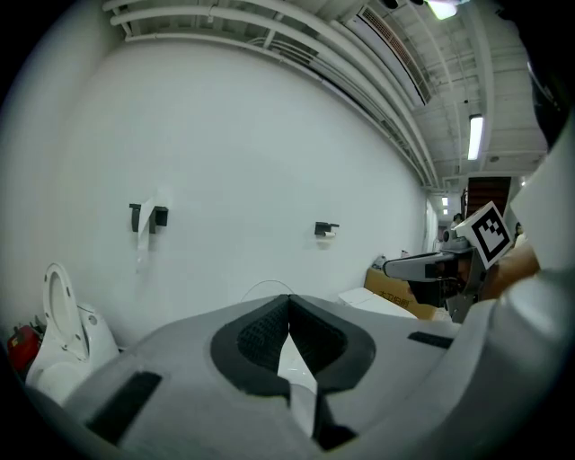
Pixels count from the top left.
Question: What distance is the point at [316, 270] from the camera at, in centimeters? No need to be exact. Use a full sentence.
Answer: From where the picture was taken, the point at [316, 270] is about 109 centimeters away.

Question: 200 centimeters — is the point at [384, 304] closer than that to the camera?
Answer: Yes.

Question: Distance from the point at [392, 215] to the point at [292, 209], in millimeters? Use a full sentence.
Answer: The Euclidean distance from the point at [292, 209] to the point at [392, 215] measures 1739 millimeters.

